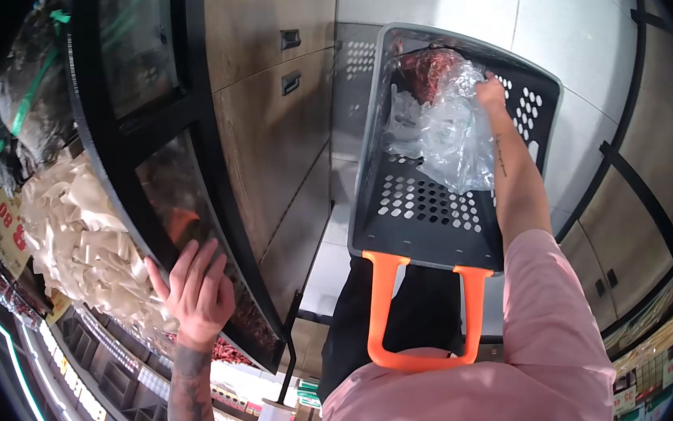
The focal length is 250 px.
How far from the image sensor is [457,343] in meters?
0.431

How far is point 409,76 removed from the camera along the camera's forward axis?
0.682 m

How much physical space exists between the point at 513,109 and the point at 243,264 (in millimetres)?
720

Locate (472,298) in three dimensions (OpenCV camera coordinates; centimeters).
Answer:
(27.9, 18.1, 42.6)

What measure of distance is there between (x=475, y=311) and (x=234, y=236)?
48.3 centimetres

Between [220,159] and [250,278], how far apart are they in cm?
27.2

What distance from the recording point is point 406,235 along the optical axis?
1.766ft

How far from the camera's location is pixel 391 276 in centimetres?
48.0

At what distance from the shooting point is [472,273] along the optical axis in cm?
46.4

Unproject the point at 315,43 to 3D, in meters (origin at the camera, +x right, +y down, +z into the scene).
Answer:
(-0.056, -0.423, 0.515)

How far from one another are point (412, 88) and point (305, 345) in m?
2.321

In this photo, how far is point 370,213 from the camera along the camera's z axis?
0.582 metres

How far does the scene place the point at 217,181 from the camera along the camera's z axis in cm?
31.1

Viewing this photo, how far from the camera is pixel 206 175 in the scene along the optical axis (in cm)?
29.1

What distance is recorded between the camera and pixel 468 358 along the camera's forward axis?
1.187 feet

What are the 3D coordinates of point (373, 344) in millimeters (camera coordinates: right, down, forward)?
(68, 248, 401)
